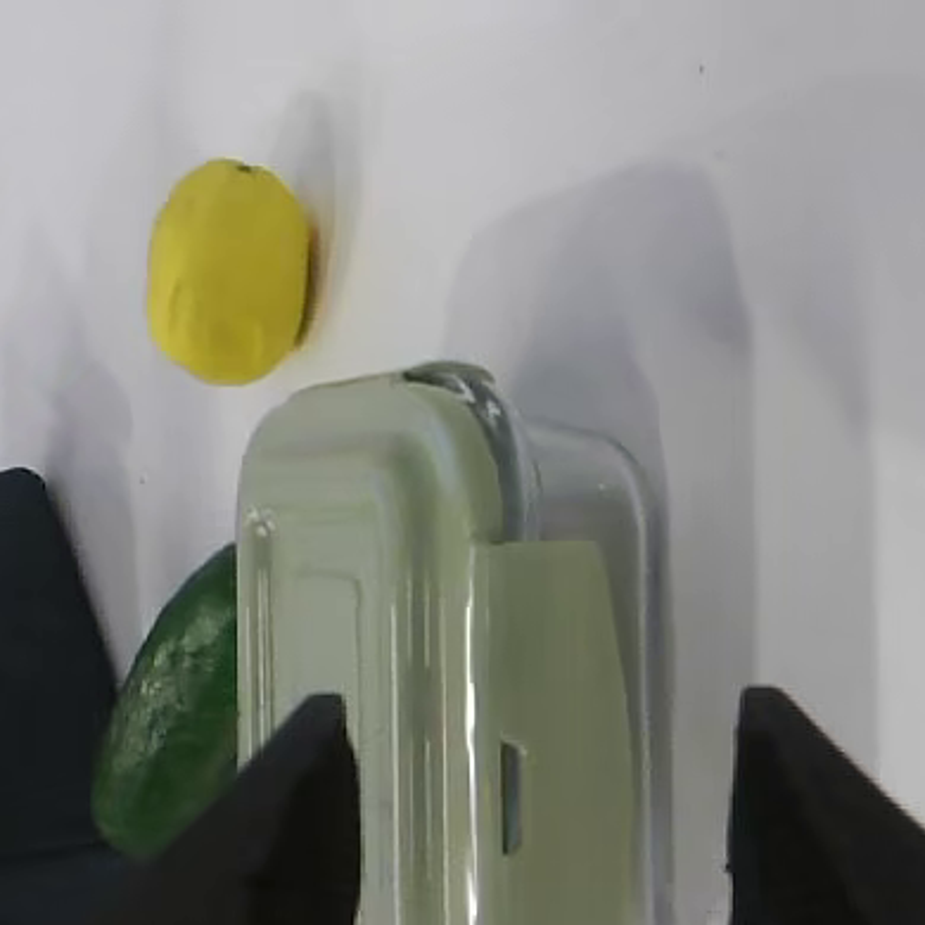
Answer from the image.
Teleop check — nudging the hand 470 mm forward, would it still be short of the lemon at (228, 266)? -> No.
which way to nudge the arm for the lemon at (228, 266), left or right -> Left.
